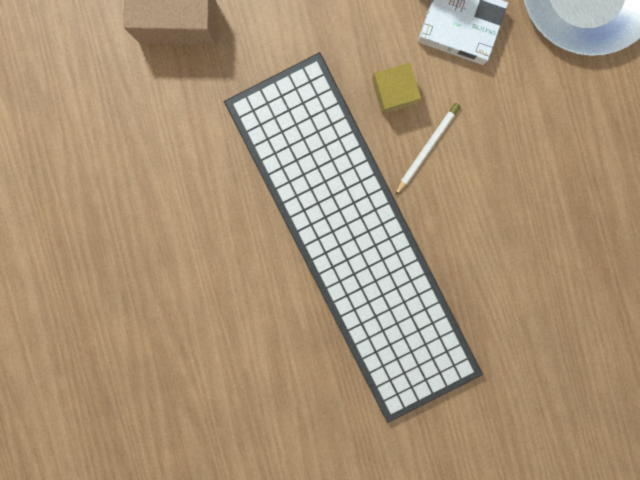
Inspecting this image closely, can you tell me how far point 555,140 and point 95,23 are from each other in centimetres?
57.4

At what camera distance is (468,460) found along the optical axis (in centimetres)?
94.6

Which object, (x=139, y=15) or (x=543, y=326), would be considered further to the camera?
(x=543, y=326)

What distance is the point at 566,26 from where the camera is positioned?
92.9 centimetres

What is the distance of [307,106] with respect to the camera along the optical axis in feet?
3.021

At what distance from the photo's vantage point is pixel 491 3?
0.908m

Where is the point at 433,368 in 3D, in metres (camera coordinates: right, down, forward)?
(0.136, 0.154, 0.927)

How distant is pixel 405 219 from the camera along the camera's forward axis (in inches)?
37.03

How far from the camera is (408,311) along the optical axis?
92.9cm

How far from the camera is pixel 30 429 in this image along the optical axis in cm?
94.5

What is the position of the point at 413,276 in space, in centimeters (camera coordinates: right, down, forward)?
(11.2, 4.4, 92.5)

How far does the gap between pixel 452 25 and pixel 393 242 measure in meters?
0.264

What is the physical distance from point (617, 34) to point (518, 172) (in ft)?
0.654

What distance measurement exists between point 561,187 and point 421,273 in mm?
201

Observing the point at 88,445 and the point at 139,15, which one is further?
the point at 88,445

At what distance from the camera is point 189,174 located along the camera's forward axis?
0.939 m
